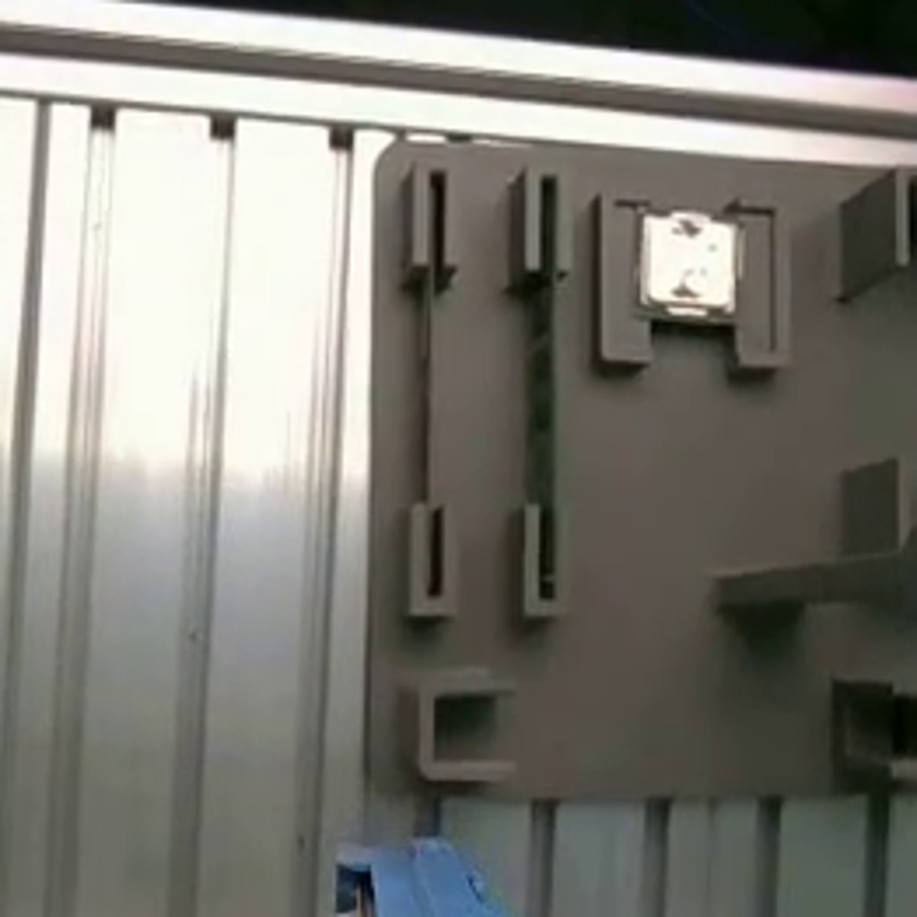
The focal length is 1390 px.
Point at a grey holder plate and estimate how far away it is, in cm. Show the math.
Pixel: (694, 547)
Endpoints: (704, 797), (713, 164)
Apparent size = sqrt((713 - 704)^2 + (797 - 164)^2) = 633 px
Actual size: about 21.3 cm
Depth = focal length * actual size / apparent size = 1390 * 21.3 / 633 = 46.8 cm
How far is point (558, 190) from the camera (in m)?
0.435
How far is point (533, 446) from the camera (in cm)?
45.1
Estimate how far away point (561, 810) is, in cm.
46.4
